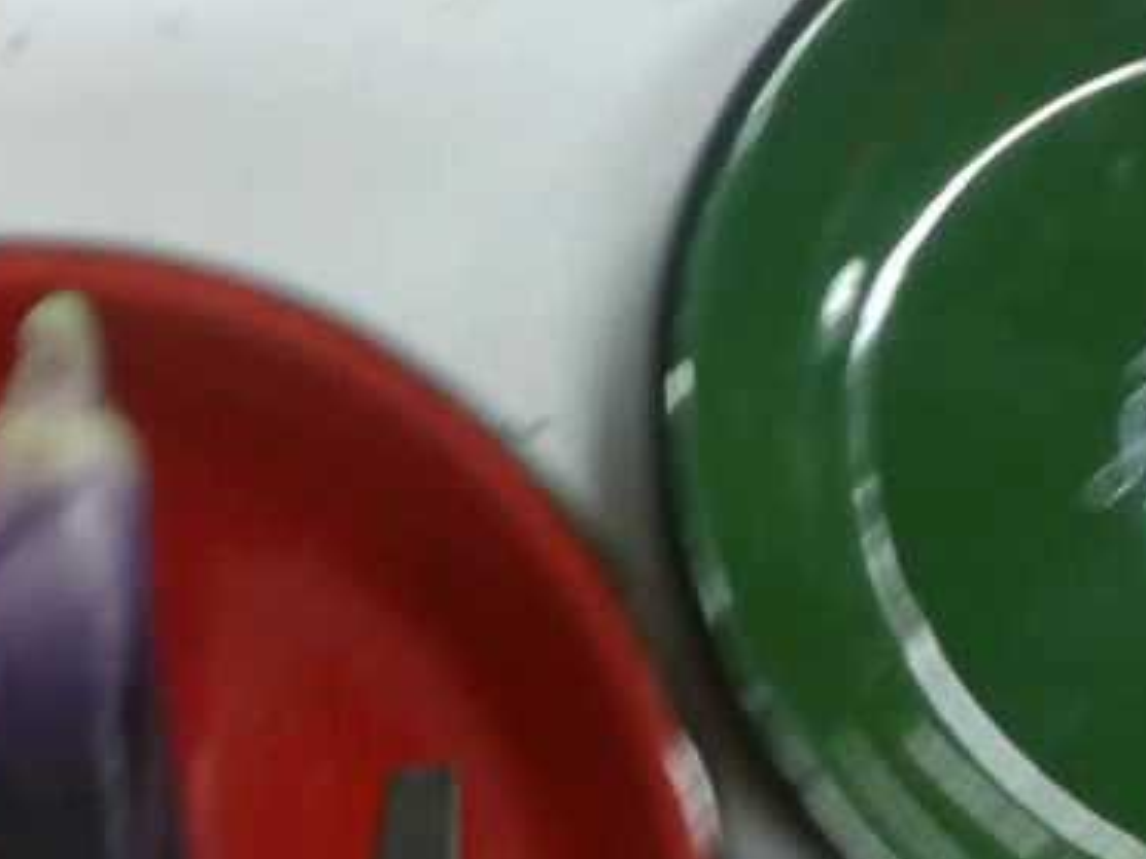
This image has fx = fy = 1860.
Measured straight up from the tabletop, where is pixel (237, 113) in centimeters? 0.0
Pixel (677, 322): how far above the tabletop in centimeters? 3.1
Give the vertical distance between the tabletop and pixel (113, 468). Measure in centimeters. 3.2
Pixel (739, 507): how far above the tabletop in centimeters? 2.4
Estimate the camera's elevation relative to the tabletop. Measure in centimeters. 29.8
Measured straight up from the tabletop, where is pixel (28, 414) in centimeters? 3.6
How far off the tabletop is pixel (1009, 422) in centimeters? 0.0
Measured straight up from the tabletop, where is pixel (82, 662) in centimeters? 3.4
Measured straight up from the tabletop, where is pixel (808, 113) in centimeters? 2.8
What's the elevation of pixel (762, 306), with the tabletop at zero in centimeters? 2.2
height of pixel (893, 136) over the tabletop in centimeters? 1.7
